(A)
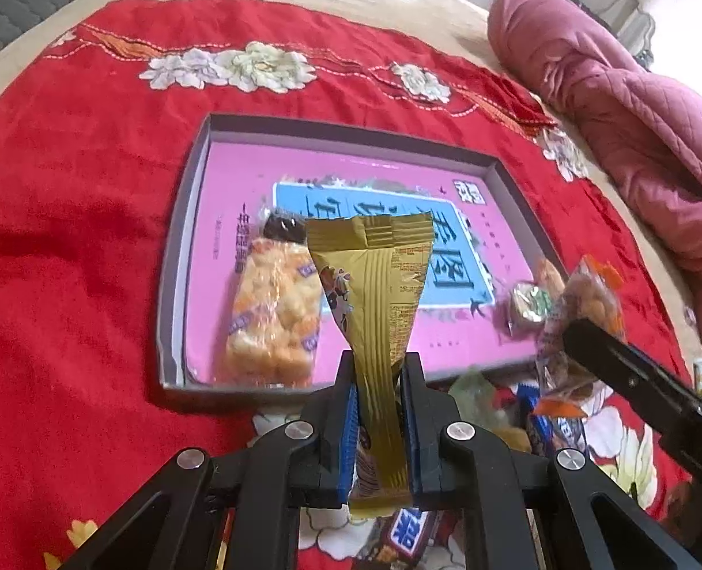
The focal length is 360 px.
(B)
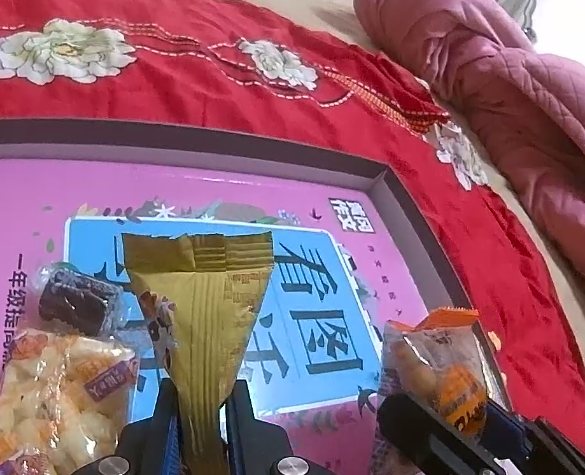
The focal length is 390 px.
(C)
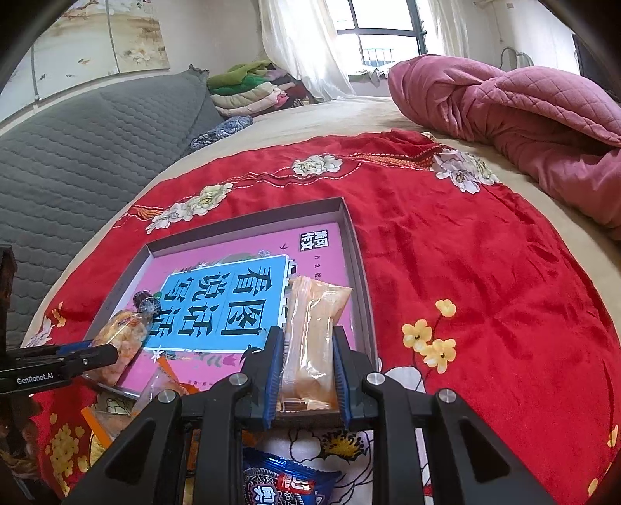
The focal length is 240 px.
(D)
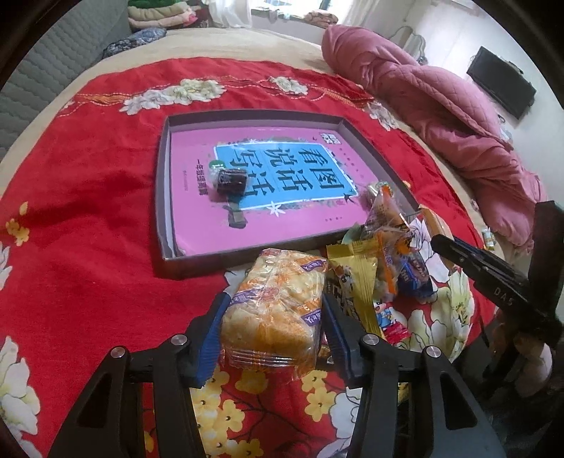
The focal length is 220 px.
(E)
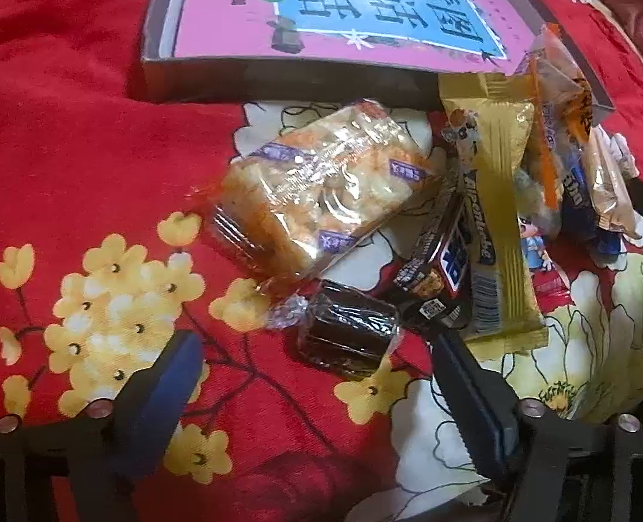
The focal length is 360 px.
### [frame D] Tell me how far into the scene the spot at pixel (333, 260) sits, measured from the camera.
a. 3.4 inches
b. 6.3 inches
b

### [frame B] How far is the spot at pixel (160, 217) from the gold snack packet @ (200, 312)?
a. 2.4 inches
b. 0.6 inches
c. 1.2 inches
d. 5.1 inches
d

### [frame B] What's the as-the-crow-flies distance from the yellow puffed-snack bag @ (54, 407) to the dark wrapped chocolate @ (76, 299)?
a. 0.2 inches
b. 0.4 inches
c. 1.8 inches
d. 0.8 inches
c

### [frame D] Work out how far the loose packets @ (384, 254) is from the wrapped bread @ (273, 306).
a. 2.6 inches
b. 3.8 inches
b

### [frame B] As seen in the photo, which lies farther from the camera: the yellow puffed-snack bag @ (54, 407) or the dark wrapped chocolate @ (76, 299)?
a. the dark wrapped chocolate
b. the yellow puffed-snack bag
a

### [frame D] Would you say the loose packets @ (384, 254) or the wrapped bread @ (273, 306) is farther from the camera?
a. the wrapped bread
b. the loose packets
b

